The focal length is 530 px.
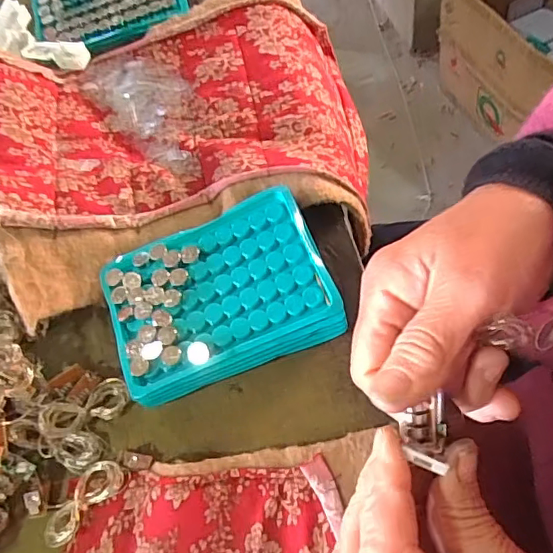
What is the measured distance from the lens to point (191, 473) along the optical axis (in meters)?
0.287

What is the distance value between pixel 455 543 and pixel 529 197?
0.141 m

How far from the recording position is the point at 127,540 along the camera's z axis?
282 millimetres

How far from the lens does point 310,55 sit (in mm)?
445

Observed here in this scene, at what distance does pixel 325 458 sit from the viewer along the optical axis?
0.925 ft

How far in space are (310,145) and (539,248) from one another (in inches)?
8.14

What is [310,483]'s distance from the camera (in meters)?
0.277

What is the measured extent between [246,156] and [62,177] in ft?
0.421

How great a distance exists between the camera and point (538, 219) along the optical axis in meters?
0.212

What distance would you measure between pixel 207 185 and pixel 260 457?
0.185 metres

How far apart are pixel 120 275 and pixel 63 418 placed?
0.304 ft

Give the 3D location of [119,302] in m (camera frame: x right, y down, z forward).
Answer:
(-0.094, 0.018, 0.331)

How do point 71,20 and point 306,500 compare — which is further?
point 71,20

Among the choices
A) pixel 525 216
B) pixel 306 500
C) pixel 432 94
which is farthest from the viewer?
pixel 432 94

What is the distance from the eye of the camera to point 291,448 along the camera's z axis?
291 mm

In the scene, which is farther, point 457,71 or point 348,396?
point 457,71

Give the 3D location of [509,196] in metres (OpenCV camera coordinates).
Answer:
(0.099, -0.033, 0.220)

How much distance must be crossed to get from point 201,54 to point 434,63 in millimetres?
1042

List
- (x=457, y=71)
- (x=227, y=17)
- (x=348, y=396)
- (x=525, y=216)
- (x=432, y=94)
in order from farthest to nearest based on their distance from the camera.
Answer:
(x=432, y=94) → (x=457, y=71) → (x=227, y=17) → (x=348, y=396) → (x=525, y=216)

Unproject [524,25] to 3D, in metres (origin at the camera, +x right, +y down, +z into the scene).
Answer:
(0.552, -0.548, 1.181)

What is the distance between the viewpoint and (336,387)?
0.312 meters

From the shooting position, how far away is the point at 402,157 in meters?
1.234

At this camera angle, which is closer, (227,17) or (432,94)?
(227,17)
